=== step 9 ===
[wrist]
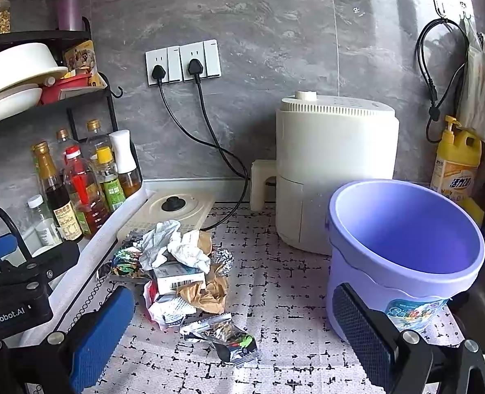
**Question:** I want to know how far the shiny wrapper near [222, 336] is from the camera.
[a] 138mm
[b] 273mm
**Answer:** b

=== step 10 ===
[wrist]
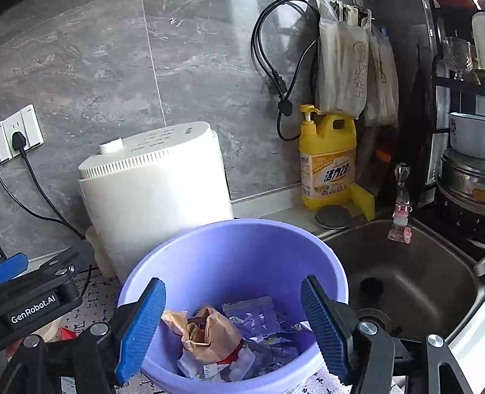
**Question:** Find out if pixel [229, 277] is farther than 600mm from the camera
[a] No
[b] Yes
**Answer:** a

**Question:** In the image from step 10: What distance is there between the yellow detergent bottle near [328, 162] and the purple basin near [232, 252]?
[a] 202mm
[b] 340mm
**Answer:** b

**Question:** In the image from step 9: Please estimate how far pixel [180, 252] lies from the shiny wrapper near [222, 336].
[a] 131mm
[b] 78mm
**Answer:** a

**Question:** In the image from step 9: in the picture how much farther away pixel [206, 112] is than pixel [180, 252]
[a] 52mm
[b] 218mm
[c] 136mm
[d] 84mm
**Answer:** b

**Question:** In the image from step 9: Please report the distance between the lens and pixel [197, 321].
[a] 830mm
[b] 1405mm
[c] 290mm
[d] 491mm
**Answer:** c

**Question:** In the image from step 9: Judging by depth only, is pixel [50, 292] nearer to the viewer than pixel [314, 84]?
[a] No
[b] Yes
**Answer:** b

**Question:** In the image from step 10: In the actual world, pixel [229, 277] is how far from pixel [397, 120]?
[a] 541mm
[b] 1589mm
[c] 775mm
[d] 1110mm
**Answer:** a

